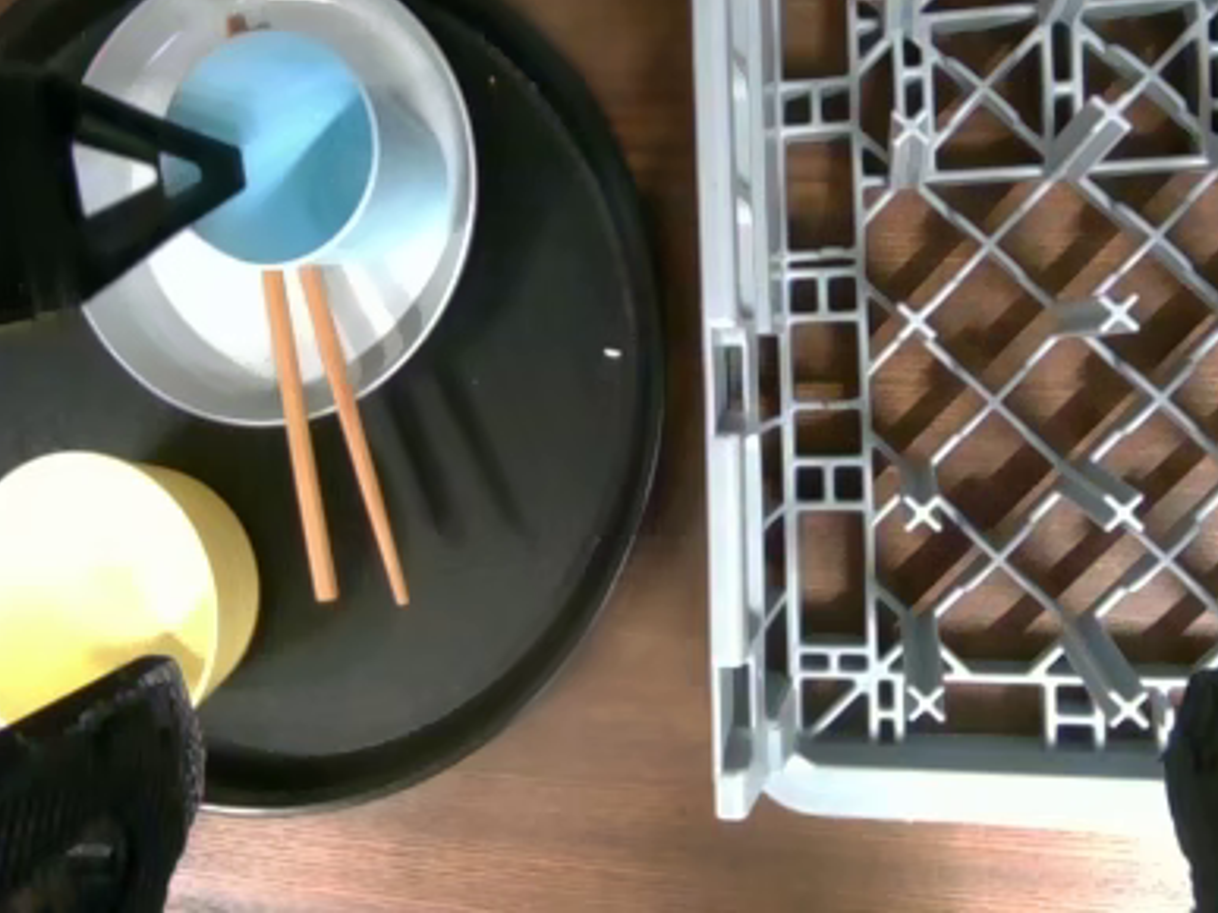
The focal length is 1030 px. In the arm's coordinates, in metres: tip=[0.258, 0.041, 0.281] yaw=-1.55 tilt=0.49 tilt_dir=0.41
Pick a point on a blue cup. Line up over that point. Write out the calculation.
Blue cup: at (347, 171)
Spot straight below the gripper: (833, 457)
Gap right in the picture ≈ -0.150 m
Gap up in the picture ≈ 0.094 m
Picture right, in the arm's axes = (cos(yaw), sin(yaw)) = (cos(-1.55), sin(-1.55)) = (0.021, -1.000)
Picture up, in the arm's axes = (-sin(yaw), cos(yaw)) = (1.000, 0.021)
Move = gap right * picture right + gap up * picture up = -0.150 * (0.021, -1.000) + 0.094 * (1.000, 0.021) = (0.091, 0.152) m
New position = tip + move = (0.258, 0.041) + (0.091, 0.152) = (0.349, 0.193) m
Length of the move = sqrt(0.091^2 + 0.152^2) = 0.177 m
Lined up before the move (within 0.02 m)? 0.177 >= 0.02, so no
